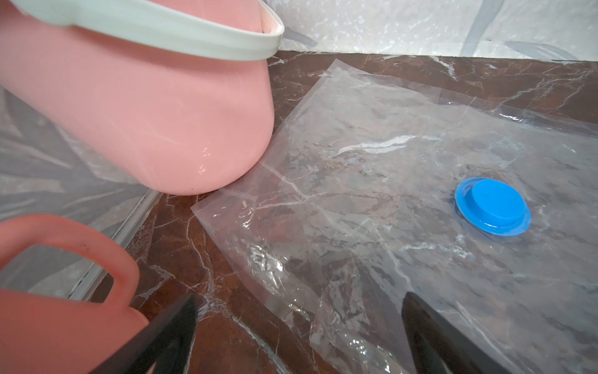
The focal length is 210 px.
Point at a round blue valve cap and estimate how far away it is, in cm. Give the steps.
Pixel: (491, 204)
Edges: (485, 231), (501, 182)
Span in pixels = √((501 − 485)² + (231 − 182)²) = 52 px
Real span ≈ 4.3 cm
Distance = focal length × real span / span in pixels = 210 × 4.3 / 52 = 17.4 cm
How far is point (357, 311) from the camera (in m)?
0.150
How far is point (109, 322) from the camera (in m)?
0.134
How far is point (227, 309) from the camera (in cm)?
16.3
